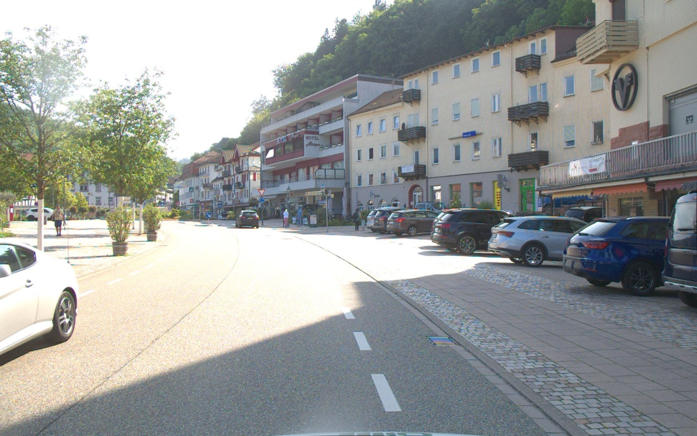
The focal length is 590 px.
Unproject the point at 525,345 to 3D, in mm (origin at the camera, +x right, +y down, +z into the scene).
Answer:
(2034, 1479, 6951)

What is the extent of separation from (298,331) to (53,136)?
43.7 ft

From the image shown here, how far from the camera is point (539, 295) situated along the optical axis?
11.1m

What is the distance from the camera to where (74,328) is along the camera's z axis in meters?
7.55

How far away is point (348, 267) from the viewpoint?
17.5 m

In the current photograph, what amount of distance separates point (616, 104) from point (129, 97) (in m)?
21.9

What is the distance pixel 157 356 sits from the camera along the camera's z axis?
640 cm

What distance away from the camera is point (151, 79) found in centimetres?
2887

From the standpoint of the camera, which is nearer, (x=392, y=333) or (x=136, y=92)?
(x=392, y=333)

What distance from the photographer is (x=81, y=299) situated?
7.82m

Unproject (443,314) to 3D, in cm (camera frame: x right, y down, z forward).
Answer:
(143, 152, 940)

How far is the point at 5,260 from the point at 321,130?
73150mm

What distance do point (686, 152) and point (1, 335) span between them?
17.0 metres

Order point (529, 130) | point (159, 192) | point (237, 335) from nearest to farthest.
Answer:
point (237, 335) < point (159, 192) < point (529, 130)

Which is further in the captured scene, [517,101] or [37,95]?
[517,101]

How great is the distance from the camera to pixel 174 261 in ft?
66.2

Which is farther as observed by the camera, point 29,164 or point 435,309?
point 29,164

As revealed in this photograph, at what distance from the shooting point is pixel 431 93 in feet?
192

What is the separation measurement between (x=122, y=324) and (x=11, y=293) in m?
2.68

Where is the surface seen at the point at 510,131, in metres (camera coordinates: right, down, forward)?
(13.25, -6.65, 49.51)

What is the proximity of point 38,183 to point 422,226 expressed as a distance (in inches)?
854

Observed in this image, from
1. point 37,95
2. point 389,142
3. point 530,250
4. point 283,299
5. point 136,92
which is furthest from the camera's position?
point 389,142

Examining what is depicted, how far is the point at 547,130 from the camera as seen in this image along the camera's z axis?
152 feet
